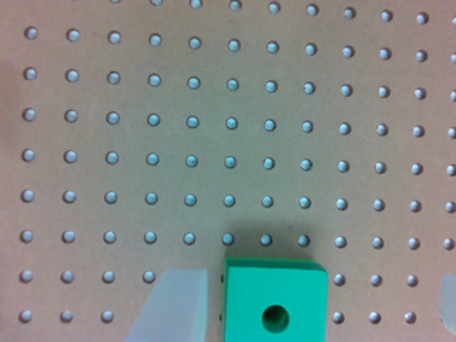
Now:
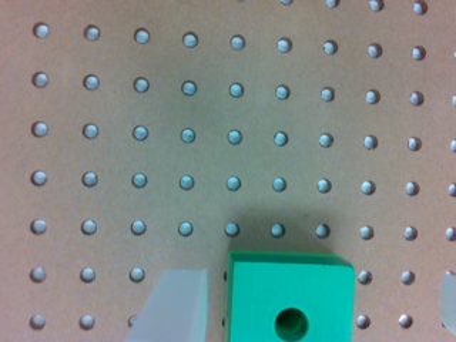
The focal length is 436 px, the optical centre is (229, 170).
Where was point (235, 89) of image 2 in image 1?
[231, 122]
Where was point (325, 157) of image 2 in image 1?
[306, 179]
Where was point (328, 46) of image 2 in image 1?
[307, 86]
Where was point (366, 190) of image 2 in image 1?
[340, 206]
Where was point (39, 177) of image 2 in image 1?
[69, 196]
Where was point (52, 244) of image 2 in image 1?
[79, 251]
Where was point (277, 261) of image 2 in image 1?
[264, 265]
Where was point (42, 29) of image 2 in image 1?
[72, 74]
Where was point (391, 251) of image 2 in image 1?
[361, 258]
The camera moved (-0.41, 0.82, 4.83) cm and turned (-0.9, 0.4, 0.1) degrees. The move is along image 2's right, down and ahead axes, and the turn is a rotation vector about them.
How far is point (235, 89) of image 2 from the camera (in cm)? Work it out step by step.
Match in image 1: (231, 122)
Lens distortion: small
Without the rotation = (231, 122) rotated by (0.9, -0.4, -0.1) degrees = (228, 115)
Shift in y = 115 - 89 = 26 px
Pixels from centre = 115 - 170 = -55 px
Depth = (focal length × move down - pixels from centre × move ahead) / shift = (436 × 0.82 - (-55) × 4.83) / 26 = (357.52 - (-265.65)) / 26 = 623.17 / 26 = 24.0 cm
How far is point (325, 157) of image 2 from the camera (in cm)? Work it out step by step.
Match in image 1: (306, 179)
Lens distortion: small
Without the rotation = (306, 179) rotated by (0.9, -0.4, -0.1) degrees = (303, 172)
Shift in x = 303 - 325 = -22 px
Pixels from centre = 303 - 229 = 74 px
Depth = (focal length × move right - pixels from centre × move ahead) / shift = (436 × (-0.41) - 74 × 4.83) / (-22) = (-178.76 - 357.42) / (-22) = -536.18 / (-22) = 24.4 cm
